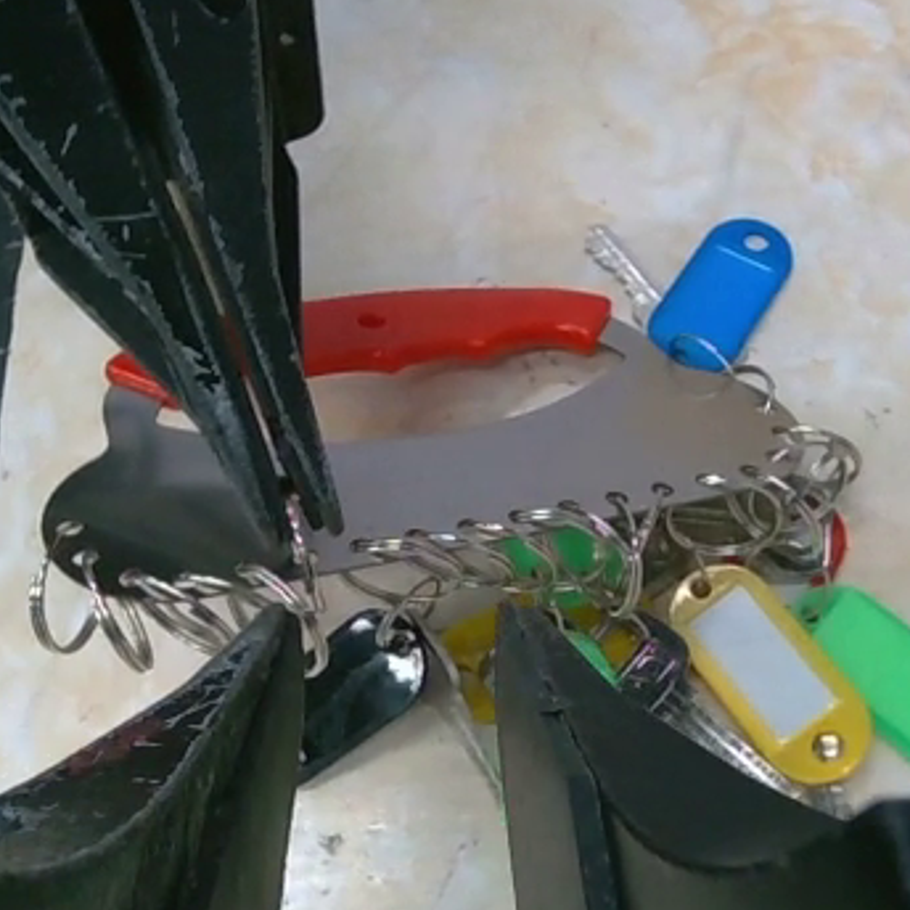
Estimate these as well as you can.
Suppose the yellow tag near (805, 718) is centered in the frame; which way should the camera turn to center the red handle instead, right or left? -> left
Starting at the red handle in the picture, which horizontal direction leads toward the blue key near (710, 310), right or left? -> right
In top-left-origin pixel coordinates, would checking whether the y of the yellow tag near (805, 718) is below the y of the blue key near (710, 310) numerically return true? -> no
Ranked by vertical place in the image, with rank 1 nearest the top edge, which of the yellow tag near (805, 718) or the blue key near (710, 310) has the higher-numbered rank? -> the yellow tag
